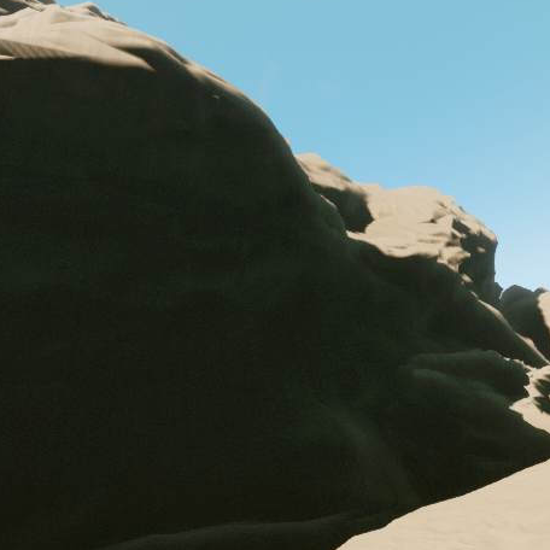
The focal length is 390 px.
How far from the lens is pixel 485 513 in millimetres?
6542

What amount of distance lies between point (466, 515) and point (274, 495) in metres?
13.6

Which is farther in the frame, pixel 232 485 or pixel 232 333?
pixel 232 333

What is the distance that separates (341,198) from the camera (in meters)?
63.5

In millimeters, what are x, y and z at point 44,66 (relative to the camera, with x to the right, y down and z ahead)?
(-11753, -10641, 18830)

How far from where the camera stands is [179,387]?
1967 cm

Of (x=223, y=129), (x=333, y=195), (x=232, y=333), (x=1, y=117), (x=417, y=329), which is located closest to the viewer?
(x=1, y=117)

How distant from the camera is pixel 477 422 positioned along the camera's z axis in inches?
958

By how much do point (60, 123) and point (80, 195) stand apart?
170 inches

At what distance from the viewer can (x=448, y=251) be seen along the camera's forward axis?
171 feet

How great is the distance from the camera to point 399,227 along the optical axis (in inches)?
2239

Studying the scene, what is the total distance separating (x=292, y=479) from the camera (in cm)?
1906

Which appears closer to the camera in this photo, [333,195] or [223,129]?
[223,129]

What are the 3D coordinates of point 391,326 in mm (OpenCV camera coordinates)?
(10838, 4562, 36334)

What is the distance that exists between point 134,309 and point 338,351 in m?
15.0

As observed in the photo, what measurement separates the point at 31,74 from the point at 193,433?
19.3 metres

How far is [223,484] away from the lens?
1749 cm

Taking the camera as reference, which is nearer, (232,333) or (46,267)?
(46,267)

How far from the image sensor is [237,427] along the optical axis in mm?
20092

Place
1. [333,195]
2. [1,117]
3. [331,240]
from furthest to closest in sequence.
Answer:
[333,195]
[331,240]
[1,117]

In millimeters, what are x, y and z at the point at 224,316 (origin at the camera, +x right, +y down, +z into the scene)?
(-3005, 2386, 23848)

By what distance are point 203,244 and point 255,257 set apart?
12.3 ft

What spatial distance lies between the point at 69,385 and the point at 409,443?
2204cm
